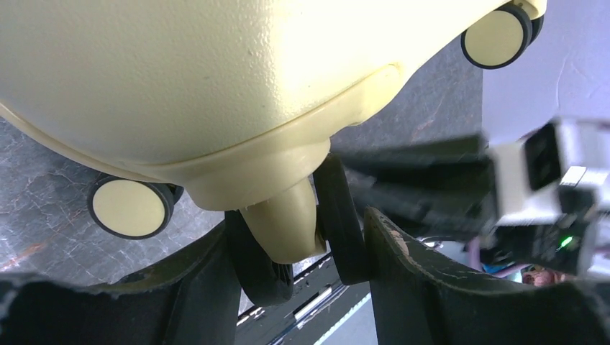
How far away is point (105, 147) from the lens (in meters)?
0.081

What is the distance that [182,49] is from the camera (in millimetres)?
69

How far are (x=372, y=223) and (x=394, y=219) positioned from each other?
0.385 feet

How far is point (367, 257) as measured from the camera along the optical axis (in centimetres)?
12.4

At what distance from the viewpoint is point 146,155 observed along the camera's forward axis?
0.271 ft

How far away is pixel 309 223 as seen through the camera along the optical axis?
0.111m

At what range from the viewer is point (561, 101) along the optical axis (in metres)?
0.642

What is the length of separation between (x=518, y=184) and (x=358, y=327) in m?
0.399

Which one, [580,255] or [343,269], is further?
[580,255]

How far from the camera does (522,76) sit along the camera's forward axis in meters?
0.673

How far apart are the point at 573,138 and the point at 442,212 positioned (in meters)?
0.087

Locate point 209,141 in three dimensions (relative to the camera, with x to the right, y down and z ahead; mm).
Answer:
(-26, -9, 82)

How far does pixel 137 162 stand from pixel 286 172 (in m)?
0.042

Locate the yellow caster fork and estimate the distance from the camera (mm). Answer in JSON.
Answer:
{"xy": [288, 219], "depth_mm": 106}

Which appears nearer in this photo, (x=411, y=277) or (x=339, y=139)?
(x=411, y=277)

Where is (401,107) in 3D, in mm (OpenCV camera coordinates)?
(149, -107, 503)

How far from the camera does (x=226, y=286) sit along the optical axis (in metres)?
0.100

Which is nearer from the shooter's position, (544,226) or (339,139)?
(544,226)
